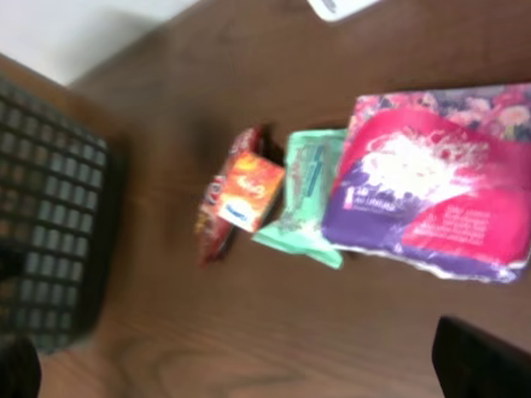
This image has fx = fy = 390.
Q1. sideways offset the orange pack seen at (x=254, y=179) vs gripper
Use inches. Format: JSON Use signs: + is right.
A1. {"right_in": 1.1}

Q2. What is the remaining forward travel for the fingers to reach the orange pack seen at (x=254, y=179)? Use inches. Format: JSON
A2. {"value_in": 11.6}

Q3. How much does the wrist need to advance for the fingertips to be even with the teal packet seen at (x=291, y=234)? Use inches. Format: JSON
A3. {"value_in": 9.0}

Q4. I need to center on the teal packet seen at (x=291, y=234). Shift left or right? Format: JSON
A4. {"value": "right"}

